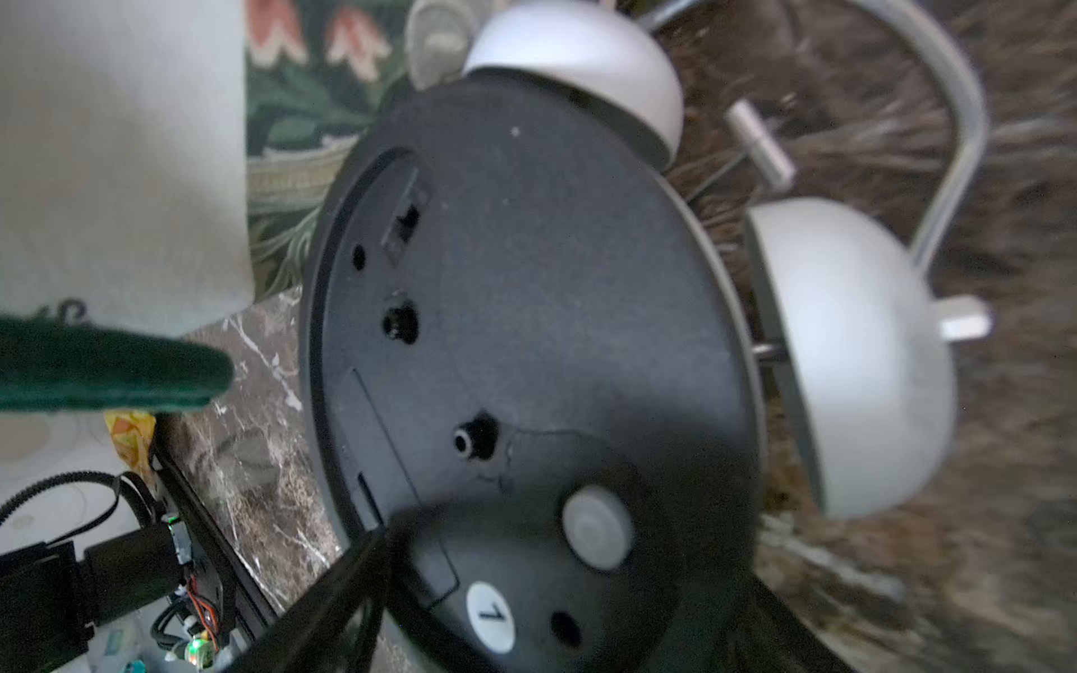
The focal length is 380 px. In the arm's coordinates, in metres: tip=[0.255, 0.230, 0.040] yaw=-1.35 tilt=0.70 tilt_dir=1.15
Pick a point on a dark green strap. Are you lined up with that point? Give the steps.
Dark green strap: at (105, 373)
Where the gripper would land, going straight down: (538, 548)
Offset right in the picture ≈ -0.057 m
Offset up in the picture ≈ 0.044 m
Picture right, in the arm's axes = (cos(yaw), sin(yaw)) = (cos(-1.35), sin(-1.35)) = (0.219, -0.976)
Picture up, in the arm's axes = (-sin(yaw), cos(yaw)) = (0.976, 0.219)
Move = offset right × picture right + offset up × picture up = -0.057 × (0.219, -0.976) + 0.044 × (0.976, 0.219) = (0.030, 0.065) m
Target = tip + move = (0.255, 0.230) + (0.030, 0.065) = (0.285, 0.295) m
Length of the move = √(0.030² + 0.065²) = 0.072 m
Lined up (within 0.02 m)? 0.072 ≥ 0.02, so no
